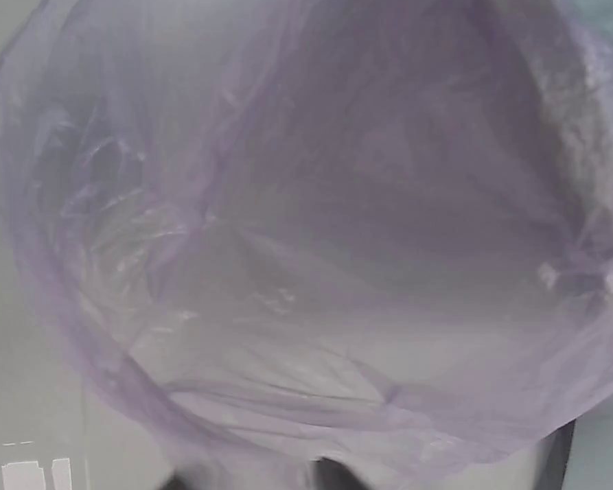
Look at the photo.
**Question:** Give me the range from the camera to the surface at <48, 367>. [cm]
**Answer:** 18.7

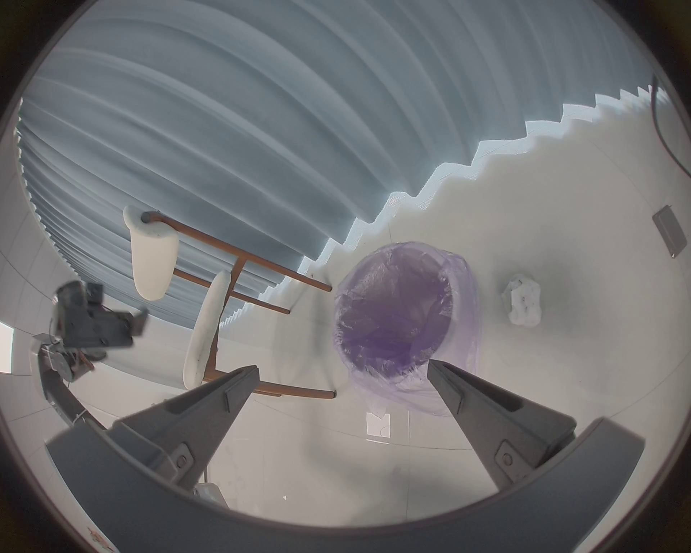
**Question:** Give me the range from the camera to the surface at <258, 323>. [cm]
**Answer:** 126.9

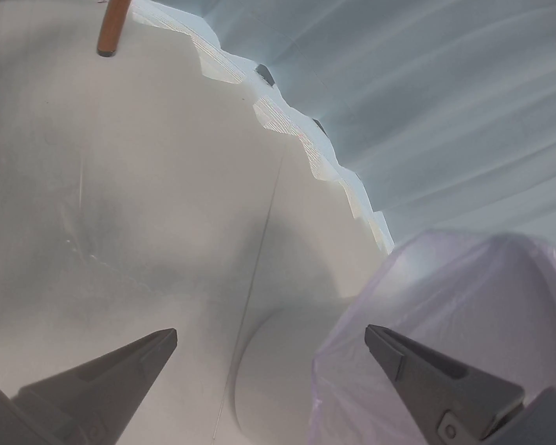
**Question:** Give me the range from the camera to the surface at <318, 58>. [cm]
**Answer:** 37.3

